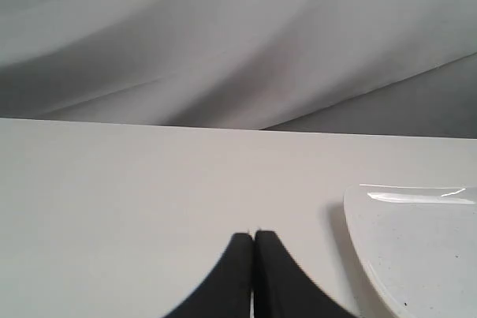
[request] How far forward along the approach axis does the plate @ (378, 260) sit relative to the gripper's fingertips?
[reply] Around 23 centimeters to go.
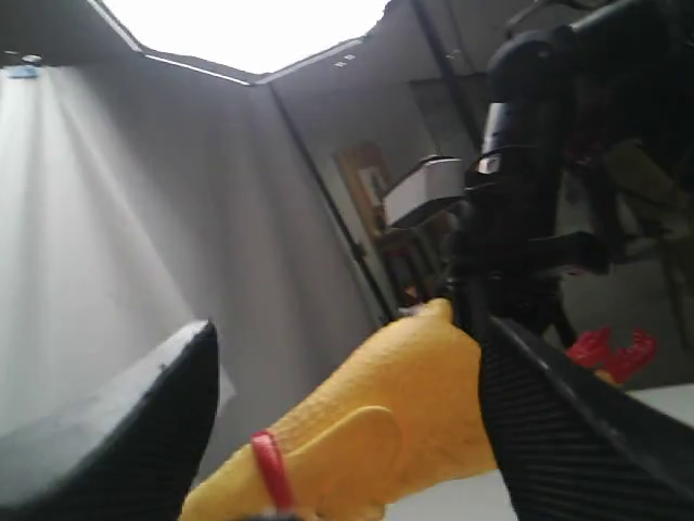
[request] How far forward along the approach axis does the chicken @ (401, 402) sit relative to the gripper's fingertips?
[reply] Around 9 centimeters to go.
